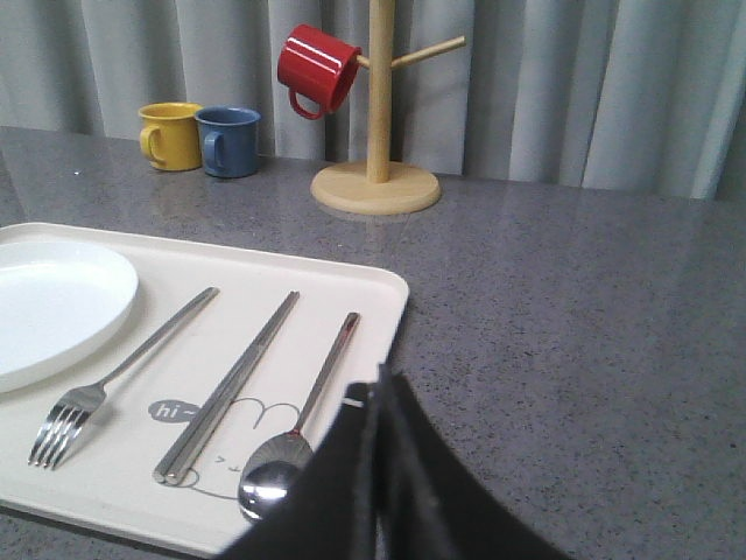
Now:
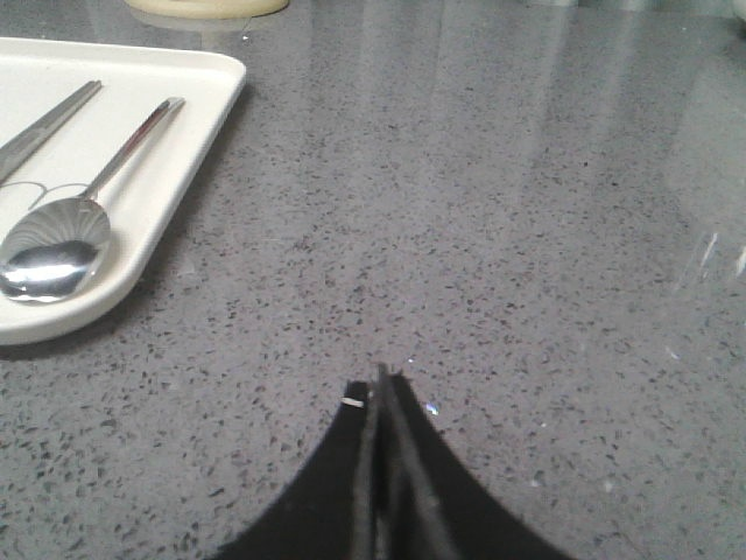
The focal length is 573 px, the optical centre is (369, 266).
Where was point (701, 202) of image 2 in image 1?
out of view
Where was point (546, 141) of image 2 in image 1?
[669, 383]
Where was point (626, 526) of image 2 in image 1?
out of view
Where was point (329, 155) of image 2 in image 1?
[473, 384]
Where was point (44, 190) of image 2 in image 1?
[263, 408]
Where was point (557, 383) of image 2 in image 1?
out of view
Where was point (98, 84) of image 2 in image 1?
[297, 295]
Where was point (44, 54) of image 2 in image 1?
[258, 261]
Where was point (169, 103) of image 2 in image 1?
[349, 320]
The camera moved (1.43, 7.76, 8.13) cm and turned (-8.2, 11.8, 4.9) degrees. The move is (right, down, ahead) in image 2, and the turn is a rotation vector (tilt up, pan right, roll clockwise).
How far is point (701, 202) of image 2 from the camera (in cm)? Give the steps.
Same point in image 1: out of view, so can't triangulate
Estimated depth: about 28.4 cm
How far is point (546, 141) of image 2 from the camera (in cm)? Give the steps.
Same point in image 1: (669, 383)
Lens distortion: small
Corrected for the turn = (669, 383) rotated by (8.2, -11.8, -4.9) degrees = (533, 275)
Shift in y = 275 - 141 = 134 px
Pixels from centre = 275 - 266 = 9 px
Depth = (focal length * move down - pixels from centre * move ahead) / shift = (573 * 7.76 - 9 * 8.13) / 134 = (4446.48 - 73.17) / 134 = 4373.31 / 134 = 32.6 cm
